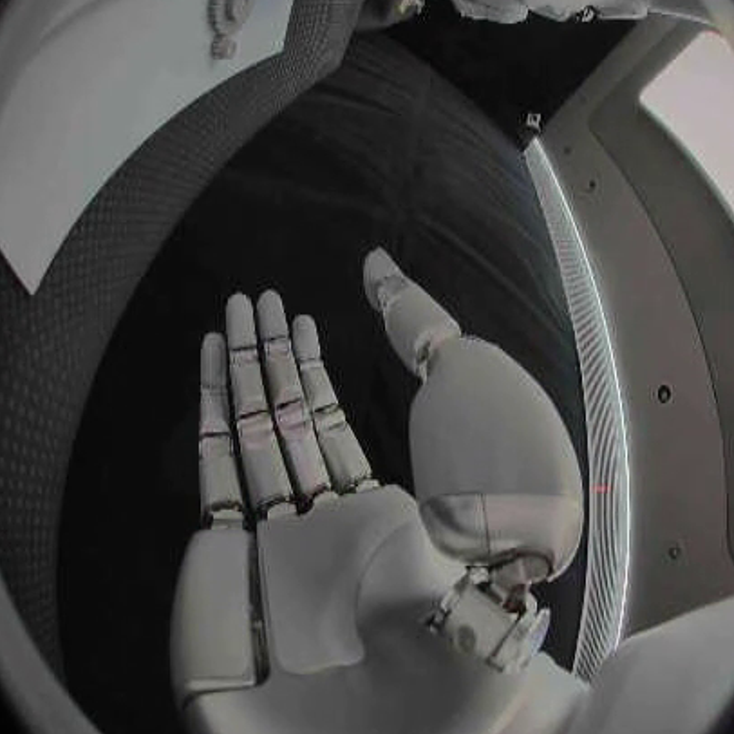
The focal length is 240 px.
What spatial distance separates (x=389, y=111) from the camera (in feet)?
2.786

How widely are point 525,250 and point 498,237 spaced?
21.2 cm

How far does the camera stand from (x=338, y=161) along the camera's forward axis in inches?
27.29

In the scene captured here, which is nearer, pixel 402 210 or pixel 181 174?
pixel 181 174

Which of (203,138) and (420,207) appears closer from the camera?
(203,138)

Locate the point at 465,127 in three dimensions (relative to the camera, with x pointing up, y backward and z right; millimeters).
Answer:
(1109, -1067, 561)

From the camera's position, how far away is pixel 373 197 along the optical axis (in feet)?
2.326

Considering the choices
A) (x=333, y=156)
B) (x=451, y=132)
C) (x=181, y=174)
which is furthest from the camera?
(x=451, y=132)

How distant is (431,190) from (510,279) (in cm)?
44.4

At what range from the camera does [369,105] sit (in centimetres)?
81.2

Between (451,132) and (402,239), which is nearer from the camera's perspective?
(402,239)

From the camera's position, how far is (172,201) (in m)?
0.201

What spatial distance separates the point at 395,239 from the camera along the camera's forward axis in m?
0.705

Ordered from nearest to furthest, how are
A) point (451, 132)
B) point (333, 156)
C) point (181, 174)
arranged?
point (181, 174)
point (333, 156)
point (451, 132)

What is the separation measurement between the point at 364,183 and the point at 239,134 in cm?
52.7

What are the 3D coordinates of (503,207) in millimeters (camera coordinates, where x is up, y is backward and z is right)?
(640, -1000, 683)

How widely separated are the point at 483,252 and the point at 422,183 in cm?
32.5

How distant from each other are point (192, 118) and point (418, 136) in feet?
3.371

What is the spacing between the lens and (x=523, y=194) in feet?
3.753

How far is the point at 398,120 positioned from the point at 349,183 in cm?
48.1

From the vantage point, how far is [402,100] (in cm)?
90.5

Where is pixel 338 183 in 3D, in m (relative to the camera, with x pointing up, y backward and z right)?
(0.455, -0.672, -0.092)

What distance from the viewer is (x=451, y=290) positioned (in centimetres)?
74.5
